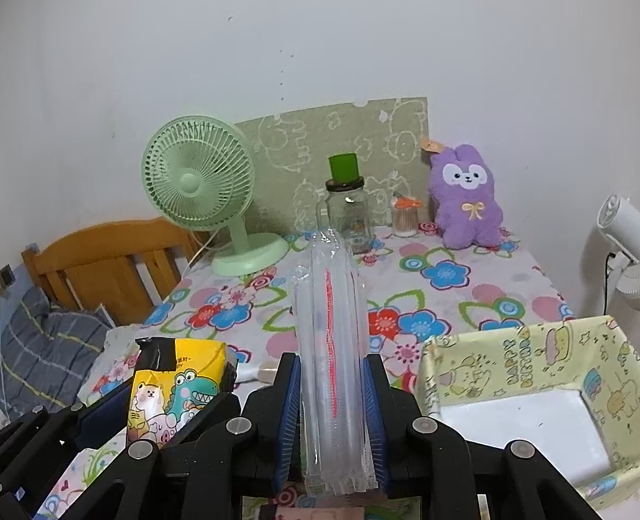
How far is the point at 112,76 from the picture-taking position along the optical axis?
625mm

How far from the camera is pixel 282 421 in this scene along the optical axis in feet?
0.26

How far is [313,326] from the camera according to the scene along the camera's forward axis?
0.409 ft

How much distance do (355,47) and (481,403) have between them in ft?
2.15

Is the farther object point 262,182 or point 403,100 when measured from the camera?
point 262,182

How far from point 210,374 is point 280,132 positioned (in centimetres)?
63.6

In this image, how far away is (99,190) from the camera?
31.00 inches

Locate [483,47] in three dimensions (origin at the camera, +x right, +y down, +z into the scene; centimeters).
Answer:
(33.5, -45.6, 50.7)

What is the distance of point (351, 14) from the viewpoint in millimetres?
523

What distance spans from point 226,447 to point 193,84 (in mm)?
775

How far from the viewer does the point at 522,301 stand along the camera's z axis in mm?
400

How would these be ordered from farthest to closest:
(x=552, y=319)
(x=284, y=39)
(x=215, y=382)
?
(x=284, y=39)
(x=552, y=319)
(x=215, y=382)

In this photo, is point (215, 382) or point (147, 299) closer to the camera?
point (215, 382)

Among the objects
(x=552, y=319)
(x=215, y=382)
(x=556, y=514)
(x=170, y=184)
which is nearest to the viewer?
(x=556, y=514)

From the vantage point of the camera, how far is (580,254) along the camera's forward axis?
666mm

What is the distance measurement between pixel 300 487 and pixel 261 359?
189 millimetres

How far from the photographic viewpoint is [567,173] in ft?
1.93

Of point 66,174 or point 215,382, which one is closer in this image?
point 215,382

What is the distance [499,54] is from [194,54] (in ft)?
2.19

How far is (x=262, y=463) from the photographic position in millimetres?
65

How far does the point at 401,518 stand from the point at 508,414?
0.464ft

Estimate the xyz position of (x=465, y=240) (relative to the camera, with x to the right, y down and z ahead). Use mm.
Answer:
(268, -38, 554)

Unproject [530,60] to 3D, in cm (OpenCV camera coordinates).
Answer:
(44.9, -44.7, 49.3)
